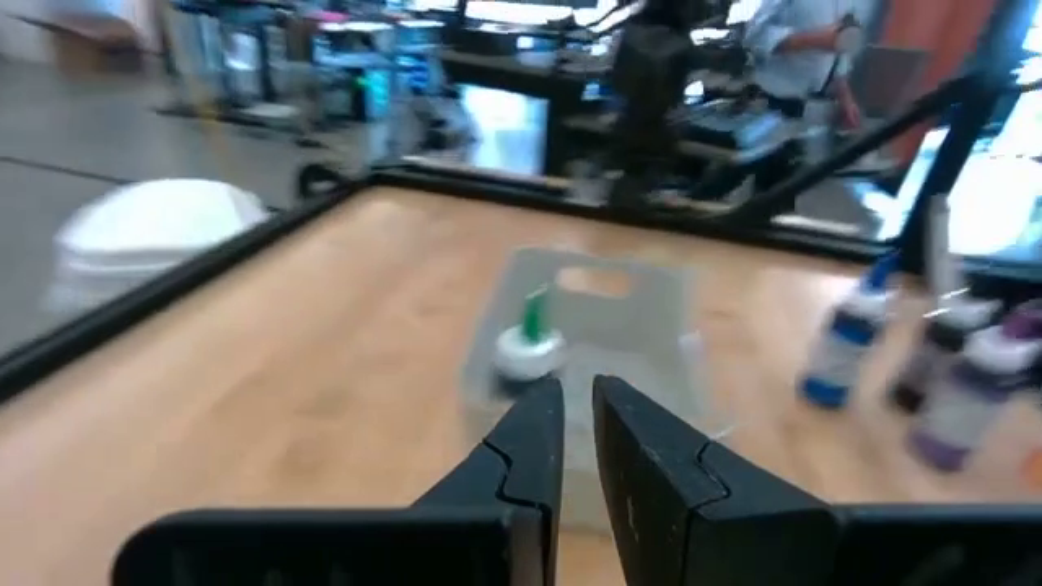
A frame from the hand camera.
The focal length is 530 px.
Measured point to point, the purple-tipped bottle at (989,373) and the blue-tipped bottle at (858,316) are 0.077m apart.
Tip to tip, the blue-tipped bottle at (858,316) measures about 0.120m.
From the viewpoint of this photo, the blue-tipped bottle at (858,316) is 0.368m away.
The depth of the purple-tipped bottle at (989,373) is 0.322m.
